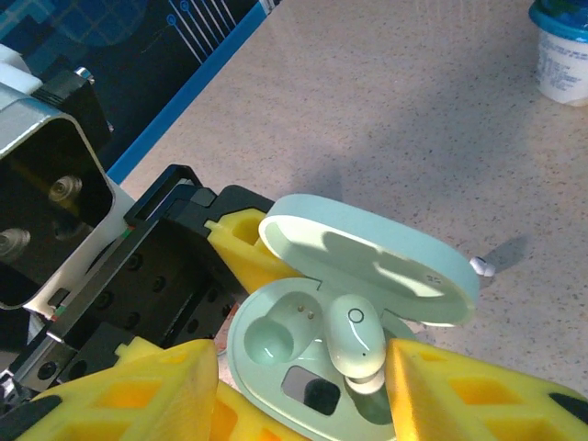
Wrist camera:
Point <313, 341> is how far from point <539, 282>? [centimetres] Round it. Tell me briefly.
Answer: It comes to 30 centimeters.
What's the camera-distance offset of point <539, 282> beyond point <313, 341>? [centimetres] Round it. Tell me briefly.
Answer: Around 21 centimeters deeper.
Is point <257, 94> nearer to the point the photo was taken from than point <380, 418>? Answer yes or no.
Answer: no
I want the depth gap: how far behind point <383, 197> is point <118, 109>? [centimetres] Round it. Tell me briefly.
Answer: Just about 22 centimeters.
